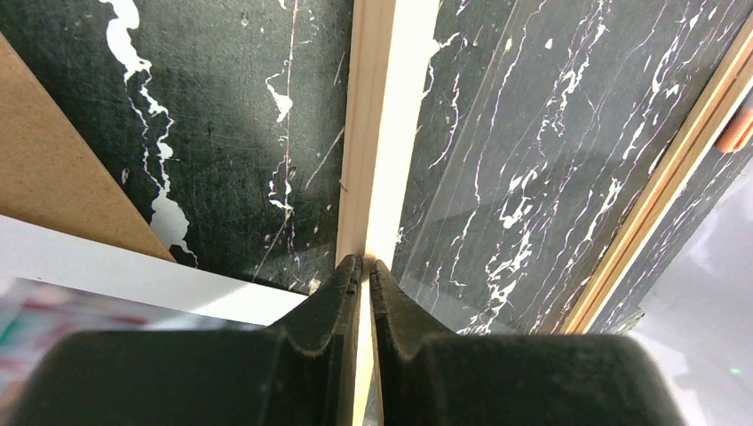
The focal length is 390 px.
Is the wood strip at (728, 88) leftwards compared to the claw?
No.
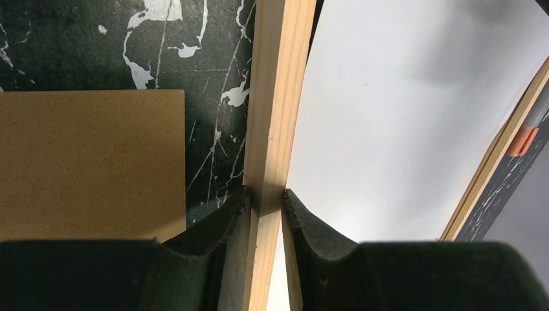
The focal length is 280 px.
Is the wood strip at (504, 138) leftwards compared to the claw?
No.
